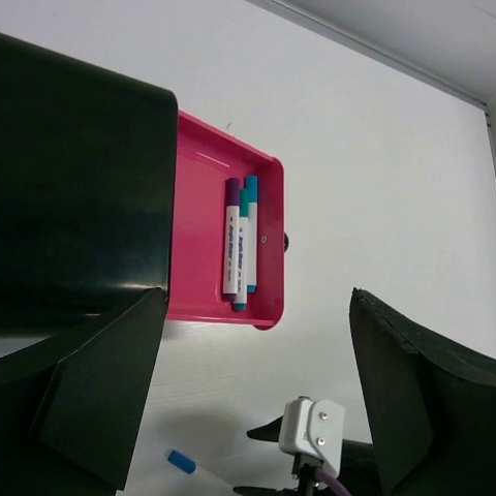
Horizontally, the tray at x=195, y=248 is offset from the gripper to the left.
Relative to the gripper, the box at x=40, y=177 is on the left.
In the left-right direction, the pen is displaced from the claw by 9.0 cm left.
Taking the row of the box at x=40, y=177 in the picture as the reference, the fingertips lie below it.
